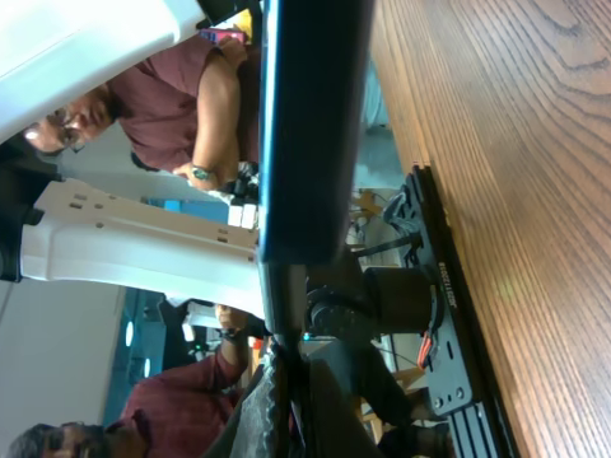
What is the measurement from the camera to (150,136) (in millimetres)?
1191

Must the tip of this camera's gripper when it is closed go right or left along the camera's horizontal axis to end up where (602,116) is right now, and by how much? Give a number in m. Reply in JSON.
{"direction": "right", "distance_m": 0.184}

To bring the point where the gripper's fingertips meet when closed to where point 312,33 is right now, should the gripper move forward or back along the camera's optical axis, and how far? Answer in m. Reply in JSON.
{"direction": "back", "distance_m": 0.060}

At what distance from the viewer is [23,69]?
0.211 meters

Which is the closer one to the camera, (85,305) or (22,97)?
(22,97)

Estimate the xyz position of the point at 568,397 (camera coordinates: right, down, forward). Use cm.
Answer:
(17.0, 10.9, 26.5)

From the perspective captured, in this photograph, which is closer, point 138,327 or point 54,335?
point 54,335

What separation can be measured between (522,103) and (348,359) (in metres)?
0.988

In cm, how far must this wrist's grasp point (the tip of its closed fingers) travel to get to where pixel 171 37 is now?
19.1

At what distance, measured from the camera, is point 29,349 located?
3865mm

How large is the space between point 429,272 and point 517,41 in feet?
0.688

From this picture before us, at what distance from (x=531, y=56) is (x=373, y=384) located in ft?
3.873

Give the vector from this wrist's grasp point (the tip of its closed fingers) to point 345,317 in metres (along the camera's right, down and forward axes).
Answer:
(0.033, 0.037, 0.240)

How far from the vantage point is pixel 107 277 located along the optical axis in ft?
0.956

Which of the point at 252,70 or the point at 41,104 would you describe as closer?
the point at 41,104

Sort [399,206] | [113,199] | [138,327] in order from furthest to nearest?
[138,327] > [399,206] > [113,199]

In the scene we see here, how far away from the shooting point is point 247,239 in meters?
0.321

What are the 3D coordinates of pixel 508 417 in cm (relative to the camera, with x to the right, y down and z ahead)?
(15.8, 14.7, 31.9)

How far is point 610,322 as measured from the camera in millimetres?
239

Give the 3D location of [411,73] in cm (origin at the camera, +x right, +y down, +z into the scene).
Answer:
(14.0, -20.5, 54.0)

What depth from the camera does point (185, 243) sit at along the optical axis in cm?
29.6

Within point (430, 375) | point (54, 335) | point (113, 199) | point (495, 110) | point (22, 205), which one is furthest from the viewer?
point (54, 335)

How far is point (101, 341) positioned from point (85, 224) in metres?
4.554

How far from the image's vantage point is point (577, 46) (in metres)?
0.274

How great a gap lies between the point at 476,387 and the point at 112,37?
34.7cm

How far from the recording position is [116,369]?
431.7cm

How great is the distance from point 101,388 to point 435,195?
4556mm
